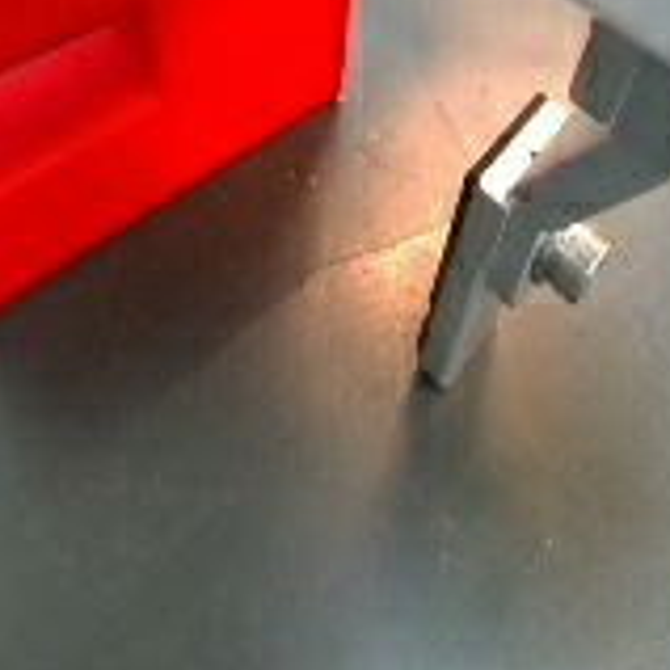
Q1. Find the depth of the spot at pixel 583,448. Tell me briefly.
A1. The depth at the spot at pixel 583,448 is 5.1 in.

Q2. Find the depth of the spot at pixel 233,642. Tell me briefly.
A2. The depth at the spot at pixel 233,642 is 4.2 in.

Q3. Find the depth of the spot at pixel 115,474. Tell me briefly.
A3. The depth at the spot at pixel 115,474 is 4.6 in.

Q4. Find the depth of the spot at pixel 99,305. Tell me briefly.
A4. The depth at the spot at pixel 99,305 is 5.2 in.

